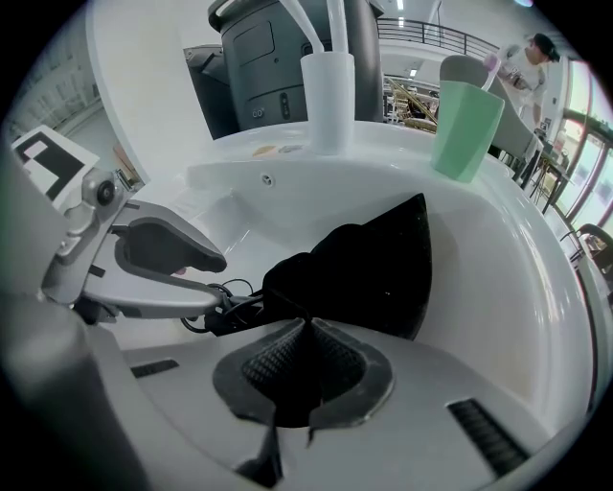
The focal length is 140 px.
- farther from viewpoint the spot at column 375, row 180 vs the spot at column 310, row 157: The spot at column 310, row 157.
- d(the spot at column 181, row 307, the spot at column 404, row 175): 217 mm.
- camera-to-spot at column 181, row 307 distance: 72 mm.
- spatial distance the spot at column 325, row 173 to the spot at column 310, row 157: 27 mm.
